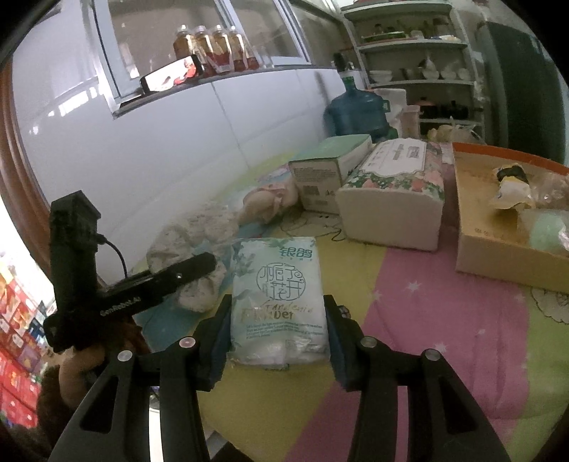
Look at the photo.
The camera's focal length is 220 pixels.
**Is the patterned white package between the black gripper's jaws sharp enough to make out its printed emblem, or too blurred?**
Sharp enough

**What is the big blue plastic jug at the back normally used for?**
Holding drinking water

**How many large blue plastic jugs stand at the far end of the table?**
One

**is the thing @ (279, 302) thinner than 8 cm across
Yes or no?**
yes

